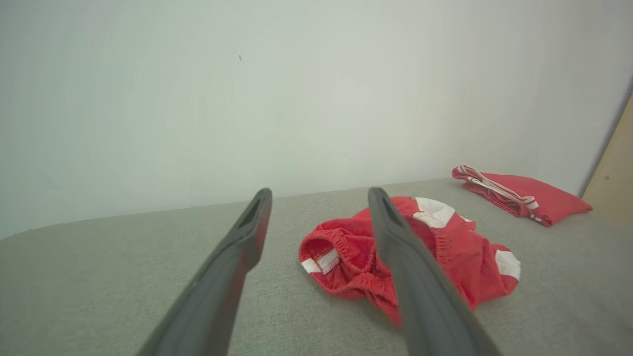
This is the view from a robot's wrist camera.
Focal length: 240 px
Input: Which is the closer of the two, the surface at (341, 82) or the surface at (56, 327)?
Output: The closer one is the surface at (56, 327).
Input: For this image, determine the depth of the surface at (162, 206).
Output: I'd estimate 21.3 inches.
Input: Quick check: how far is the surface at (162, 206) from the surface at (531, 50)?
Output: I'd say 42.6 inches.
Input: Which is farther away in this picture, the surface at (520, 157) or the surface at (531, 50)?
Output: That's the surface at (520, 157).
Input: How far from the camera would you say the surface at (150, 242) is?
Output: Roughly 12.0 inches.
